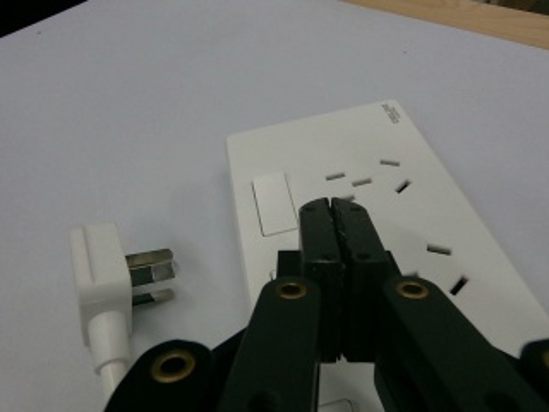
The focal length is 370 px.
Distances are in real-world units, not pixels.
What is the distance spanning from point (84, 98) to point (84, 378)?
194 mm

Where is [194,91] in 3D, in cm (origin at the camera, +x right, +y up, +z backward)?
(-5.2, 7.5, -24.9)

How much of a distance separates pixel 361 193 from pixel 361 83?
11.6 cm

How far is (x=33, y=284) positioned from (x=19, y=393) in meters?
0.047

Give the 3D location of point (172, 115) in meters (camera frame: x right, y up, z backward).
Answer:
(-0.063, 0.056, -0.234)

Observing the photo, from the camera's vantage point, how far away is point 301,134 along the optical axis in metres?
0.168

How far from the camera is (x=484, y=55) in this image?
0.230 metres

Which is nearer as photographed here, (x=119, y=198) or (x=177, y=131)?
(x=119, y=198)

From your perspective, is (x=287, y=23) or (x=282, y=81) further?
(x=287, y=23)

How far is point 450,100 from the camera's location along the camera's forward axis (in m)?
0.207

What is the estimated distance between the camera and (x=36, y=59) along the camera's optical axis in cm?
31.1

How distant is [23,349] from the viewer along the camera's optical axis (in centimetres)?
14.9

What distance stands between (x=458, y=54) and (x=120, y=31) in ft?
0.888

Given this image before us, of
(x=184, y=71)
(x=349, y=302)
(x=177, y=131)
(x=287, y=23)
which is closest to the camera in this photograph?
(x=349, y=302)

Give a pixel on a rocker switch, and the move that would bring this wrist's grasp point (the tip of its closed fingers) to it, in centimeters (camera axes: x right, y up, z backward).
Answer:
[271, 205], offset (-1.7, 0.9, -3.1)

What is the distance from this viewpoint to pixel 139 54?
0.294 m

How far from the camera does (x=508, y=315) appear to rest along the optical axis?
0.339ft

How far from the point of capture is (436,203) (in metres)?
0.133
